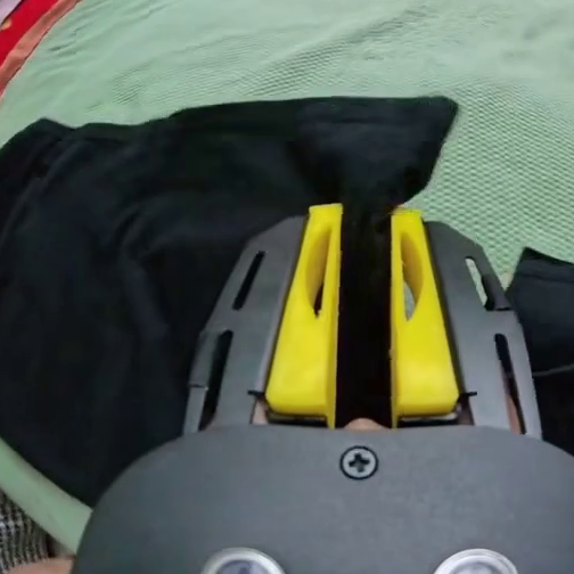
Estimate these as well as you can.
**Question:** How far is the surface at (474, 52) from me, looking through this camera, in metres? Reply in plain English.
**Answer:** From where the picture was taken, the surface at (474, 52) is about 0.291 m away.

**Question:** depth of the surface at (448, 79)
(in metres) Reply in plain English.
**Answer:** In this image, the depth of the surface at (448, 79) is roughly 0.287 m.

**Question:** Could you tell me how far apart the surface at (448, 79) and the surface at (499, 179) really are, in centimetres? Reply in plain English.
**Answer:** The direct distance between the surface at (448, 79) and the surface at (499, 179) works out to 15.1 cm.

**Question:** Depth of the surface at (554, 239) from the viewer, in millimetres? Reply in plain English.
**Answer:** The surface at (554, 239) lies at roughly 221 mm from the camera.

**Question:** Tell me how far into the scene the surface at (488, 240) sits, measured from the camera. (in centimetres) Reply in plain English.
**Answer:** Seen from the camera, the surface at (488, 240) lies at a depth of 23.8 cm.

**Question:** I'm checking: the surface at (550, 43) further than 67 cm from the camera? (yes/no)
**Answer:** no

